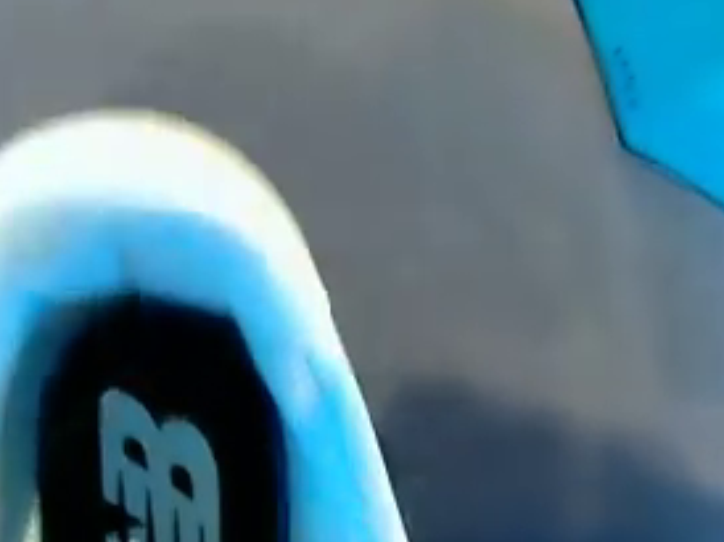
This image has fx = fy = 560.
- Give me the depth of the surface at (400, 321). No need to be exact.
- 0.20 meters
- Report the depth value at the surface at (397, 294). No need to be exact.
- 0.20 meters
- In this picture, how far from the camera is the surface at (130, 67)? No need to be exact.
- 0.20 meters
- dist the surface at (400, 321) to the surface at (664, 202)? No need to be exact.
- 0.21 meters
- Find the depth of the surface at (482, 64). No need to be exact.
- 0.28 meters
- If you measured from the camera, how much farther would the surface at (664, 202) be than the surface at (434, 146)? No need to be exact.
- 0.06 meters
